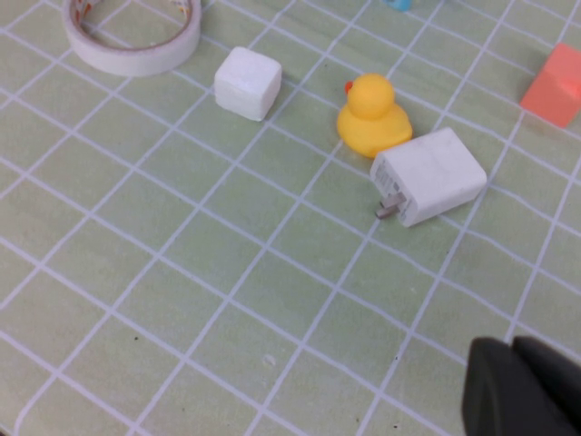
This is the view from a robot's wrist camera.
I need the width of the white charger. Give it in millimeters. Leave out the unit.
62
